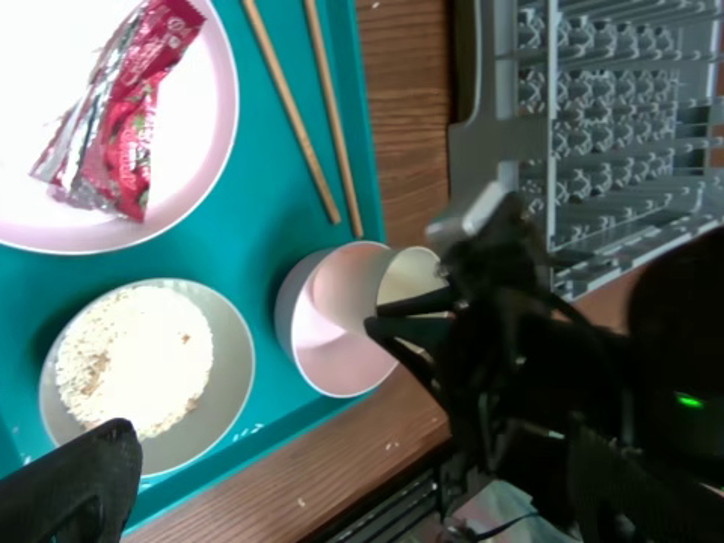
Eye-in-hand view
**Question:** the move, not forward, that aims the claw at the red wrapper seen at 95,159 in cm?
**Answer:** 14.1 cm left, 1.2 cm up

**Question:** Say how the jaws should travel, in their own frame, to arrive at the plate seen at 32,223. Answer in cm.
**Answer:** 17.7 cm left, 2.0 cm down, 17.8 cm forward

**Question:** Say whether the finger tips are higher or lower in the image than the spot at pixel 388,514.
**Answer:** higher

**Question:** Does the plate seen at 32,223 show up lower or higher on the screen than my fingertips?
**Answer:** higher

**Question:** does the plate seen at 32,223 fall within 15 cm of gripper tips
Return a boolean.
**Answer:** false

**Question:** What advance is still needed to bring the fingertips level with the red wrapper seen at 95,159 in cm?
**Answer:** ~19.2 cm

